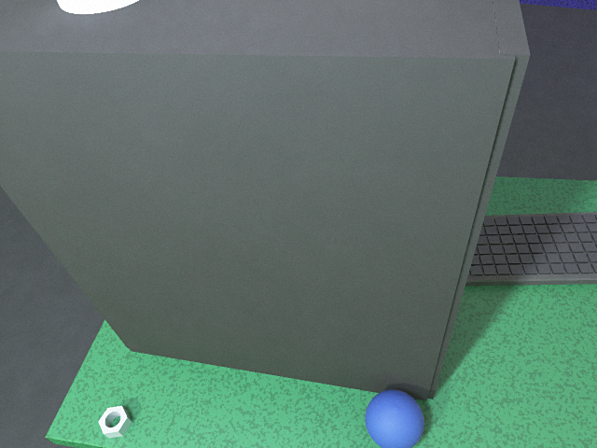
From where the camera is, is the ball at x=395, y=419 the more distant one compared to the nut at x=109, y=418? No.
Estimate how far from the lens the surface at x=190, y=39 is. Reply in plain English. In camera coordinates, the surface at x=190, y=39 has a depth of 29.9 cm.
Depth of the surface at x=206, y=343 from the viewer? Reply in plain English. Seen from the camera, the surface at x=206, y=343 lies at a depth of 59.6 cm.
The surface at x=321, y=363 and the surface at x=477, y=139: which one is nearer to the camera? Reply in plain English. Between the surface at x=321, y=363 and the surface at x=477, y=139, the one that comes first in depth is the surface at x=477, y=139.
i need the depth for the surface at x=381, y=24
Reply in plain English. The depth at the surface at x=381, y=24 is 28.6 cm.
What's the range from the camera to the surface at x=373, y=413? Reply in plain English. The estimated depth of the surface at x=373, y=413 from the camera is 52.6 cm.
